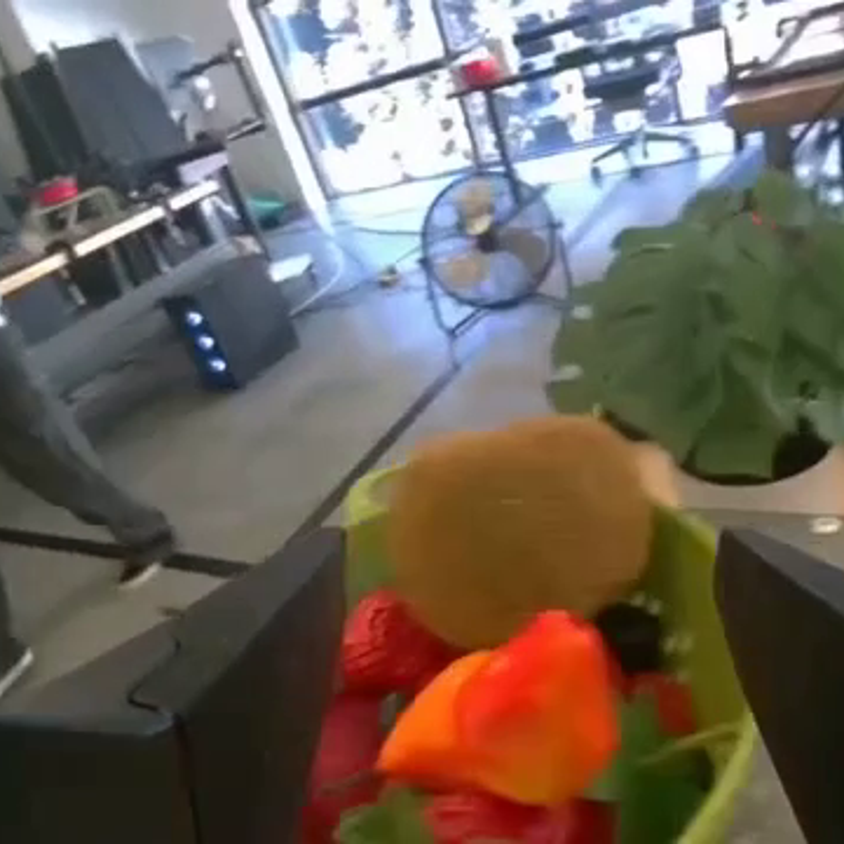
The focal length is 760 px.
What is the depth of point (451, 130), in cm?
463.5
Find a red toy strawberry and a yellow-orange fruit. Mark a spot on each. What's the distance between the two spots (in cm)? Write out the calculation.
Red toy strawberry: pixel (395, 655), depth ~ 18.2 cm
Yellow-orange fruit: pixel (521, 507), depth ~ 18.1 cm
Offset in the image plane ~ 4.7 cm
Depth offset = 18.2 - 18.1 = 0.1 cm
Straight-line distance = sqrt(offset in the image plane**2 + depth offset**2) = sqrt(4.7**2 + 0.1**2) = 4.7 cm
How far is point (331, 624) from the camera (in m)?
0.095
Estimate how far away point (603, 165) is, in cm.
432.7
